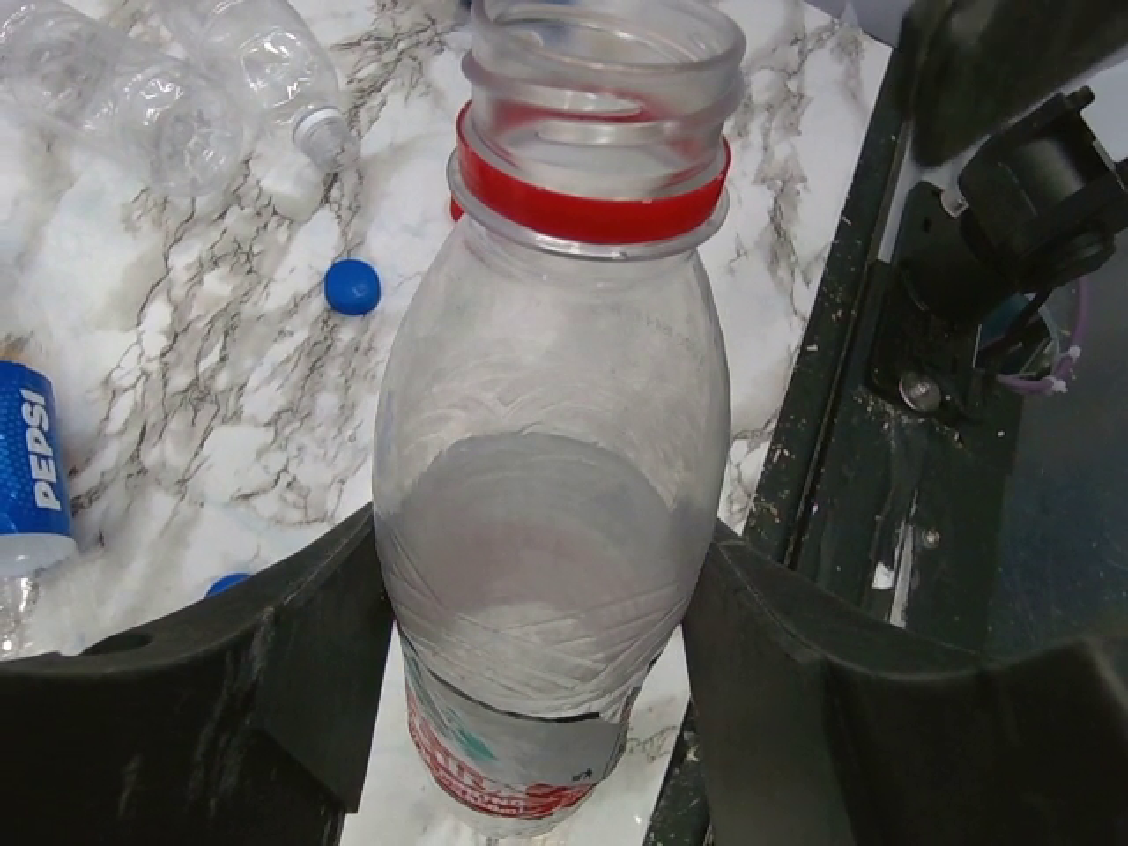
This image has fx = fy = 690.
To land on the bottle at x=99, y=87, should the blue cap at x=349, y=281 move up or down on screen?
Up

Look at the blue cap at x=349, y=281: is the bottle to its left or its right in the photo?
Left

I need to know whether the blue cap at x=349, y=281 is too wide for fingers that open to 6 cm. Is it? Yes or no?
No

